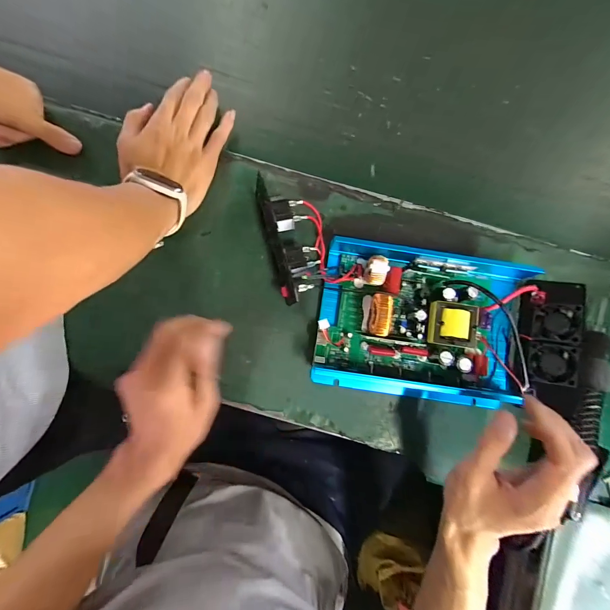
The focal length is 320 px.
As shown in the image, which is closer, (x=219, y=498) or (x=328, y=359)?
(x=328, y=359)

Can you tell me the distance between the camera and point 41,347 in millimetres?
324

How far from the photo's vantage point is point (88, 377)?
1.182 ft

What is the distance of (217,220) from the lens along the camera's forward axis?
0.379m

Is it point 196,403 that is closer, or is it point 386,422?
point 196,403

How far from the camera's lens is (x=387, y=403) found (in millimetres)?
359

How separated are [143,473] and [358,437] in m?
0.216

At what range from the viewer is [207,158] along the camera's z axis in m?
0.362

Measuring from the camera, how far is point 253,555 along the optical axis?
35.4 cm

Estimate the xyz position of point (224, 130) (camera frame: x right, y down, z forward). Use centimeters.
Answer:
(-9.5, -20.6, 37.4)

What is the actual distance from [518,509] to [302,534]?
0.280m

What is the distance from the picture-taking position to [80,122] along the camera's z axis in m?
0.383

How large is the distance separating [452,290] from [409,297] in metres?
0.044

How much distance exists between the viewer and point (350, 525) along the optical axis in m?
0.994

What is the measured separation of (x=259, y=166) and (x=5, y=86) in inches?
10.74

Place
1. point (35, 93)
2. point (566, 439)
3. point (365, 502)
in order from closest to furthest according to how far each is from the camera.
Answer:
point (566, 439) < point (35, 93) < point (365, 502)

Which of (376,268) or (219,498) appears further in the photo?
(219,498)

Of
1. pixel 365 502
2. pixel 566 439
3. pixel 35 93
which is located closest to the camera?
pixel 566 439

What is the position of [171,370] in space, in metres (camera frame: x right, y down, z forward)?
(-0.113, 0.055, 0.269)

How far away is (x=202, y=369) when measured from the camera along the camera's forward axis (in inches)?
11.16

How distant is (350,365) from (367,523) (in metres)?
0.877

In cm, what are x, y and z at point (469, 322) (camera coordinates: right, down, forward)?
(16.9, 1.8, 32.5)

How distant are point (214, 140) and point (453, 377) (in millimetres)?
376
